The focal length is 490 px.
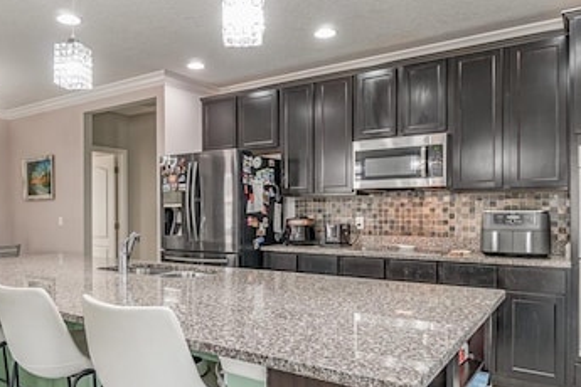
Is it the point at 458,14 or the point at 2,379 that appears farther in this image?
the point at 458,14

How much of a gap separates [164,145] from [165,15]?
5.14 feet

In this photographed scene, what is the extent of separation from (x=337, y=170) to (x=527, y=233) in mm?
1558

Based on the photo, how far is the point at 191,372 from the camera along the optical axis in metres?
1.29

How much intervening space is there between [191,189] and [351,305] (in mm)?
2999

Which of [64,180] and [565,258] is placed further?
[64,180]

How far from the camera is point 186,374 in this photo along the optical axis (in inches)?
50.5

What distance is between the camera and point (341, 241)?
14.7 feet

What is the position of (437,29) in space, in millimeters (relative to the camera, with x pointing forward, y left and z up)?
(3800, -1071, 1218)

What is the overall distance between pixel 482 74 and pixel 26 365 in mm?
3418

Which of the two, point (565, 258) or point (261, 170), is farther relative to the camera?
point (261, 170)

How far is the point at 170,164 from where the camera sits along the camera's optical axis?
4656mm

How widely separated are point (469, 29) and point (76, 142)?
4108 millimetres

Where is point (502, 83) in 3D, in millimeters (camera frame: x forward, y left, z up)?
(3615, -1471, 769)

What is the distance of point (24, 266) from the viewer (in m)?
2.82

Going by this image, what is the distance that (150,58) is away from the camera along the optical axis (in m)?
4.19

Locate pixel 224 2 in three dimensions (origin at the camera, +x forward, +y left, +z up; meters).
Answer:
(1.79, 0.25, 0.70)

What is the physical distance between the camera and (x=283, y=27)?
3650mm

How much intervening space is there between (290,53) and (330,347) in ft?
11.3

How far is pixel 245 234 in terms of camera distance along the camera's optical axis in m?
4.31

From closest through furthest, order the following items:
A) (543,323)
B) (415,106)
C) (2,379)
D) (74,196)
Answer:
(2,379) → (543,323) → (415,106) → (74,196)

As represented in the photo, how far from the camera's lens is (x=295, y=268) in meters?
4.15

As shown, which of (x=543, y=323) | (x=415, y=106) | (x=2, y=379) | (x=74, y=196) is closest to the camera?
(x=2, y=379)
